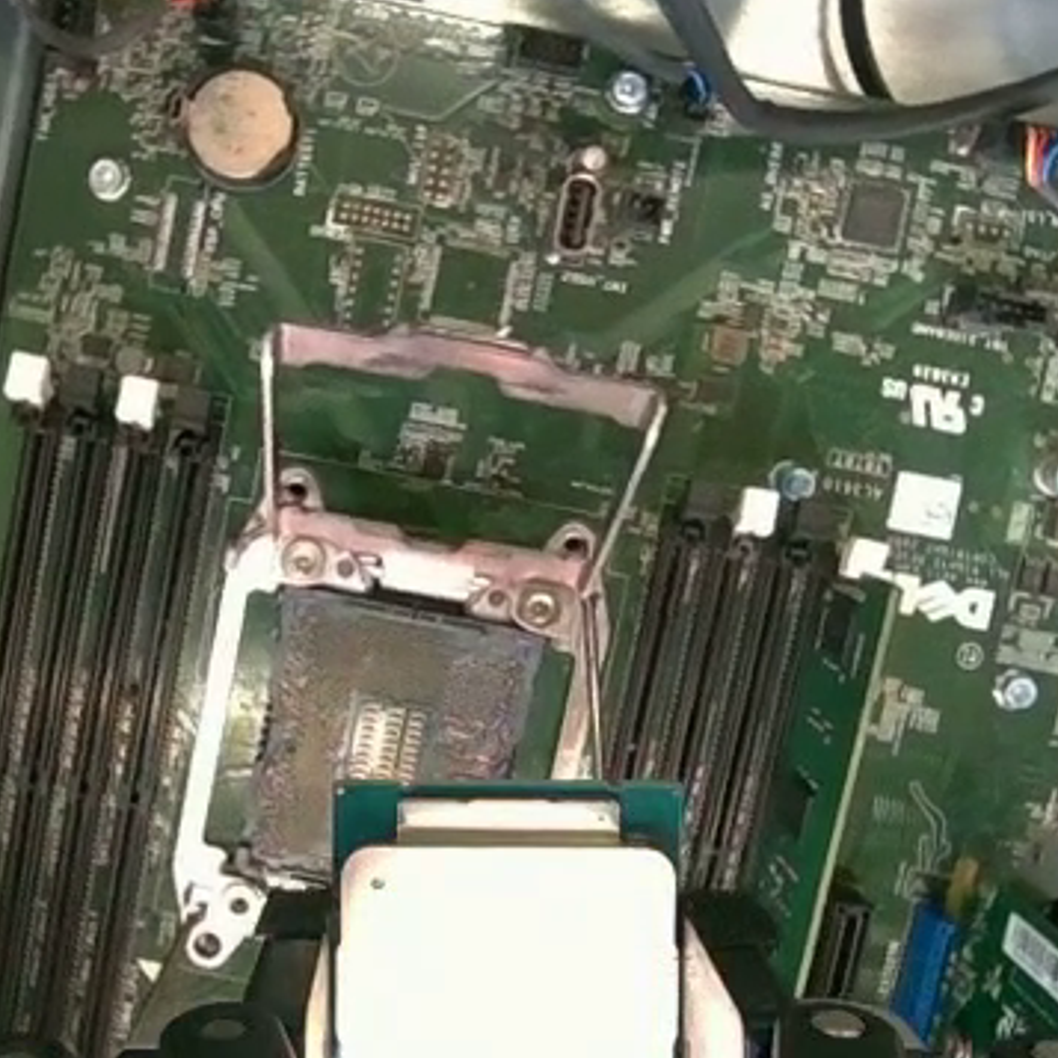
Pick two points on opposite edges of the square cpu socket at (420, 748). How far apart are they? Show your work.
Physical size ≈ 4.9 cm
Endpoints: (267, 726), (510, 762)
Size in the image = √((510 − 267)² + (762 − 726)²) = 246 px
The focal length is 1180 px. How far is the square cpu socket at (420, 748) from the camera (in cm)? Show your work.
Depth = focal length × physical size / size in the image = 1180 × 4.9 / 246 = 23.5 cm
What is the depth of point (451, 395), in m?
0.230
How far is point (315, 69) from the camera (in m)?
0.226
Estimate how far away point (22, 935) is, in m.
0.237
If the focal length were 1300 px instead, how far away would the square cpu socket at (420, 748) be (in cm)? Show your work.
Depth = focal length × physical size / size in the image = 1300 × 4.9 / 246 = 25.9 cm
